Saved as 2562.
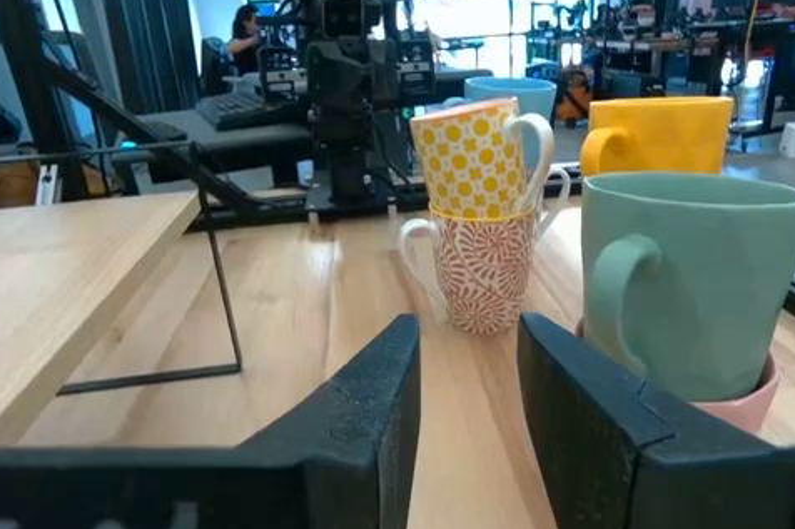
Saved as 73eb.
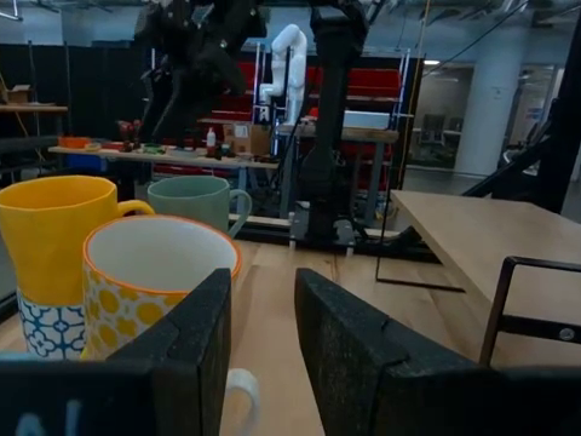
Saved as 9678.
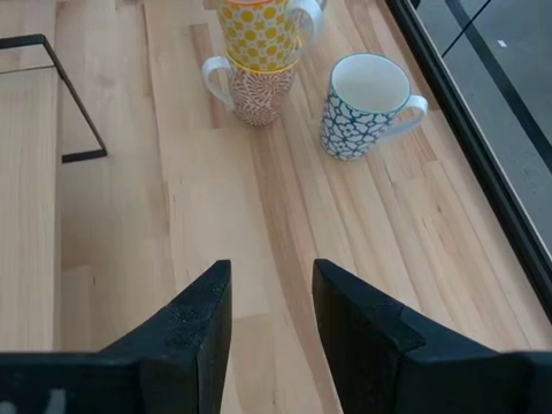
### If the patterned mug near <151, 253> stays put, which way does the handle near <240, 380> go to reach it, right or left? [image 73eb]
left

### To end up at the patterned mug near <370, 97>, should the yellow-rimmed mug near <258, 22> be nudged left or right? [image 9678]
right

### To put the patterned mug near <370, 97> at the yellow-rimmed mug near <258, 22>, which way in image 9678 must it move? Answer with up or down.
up

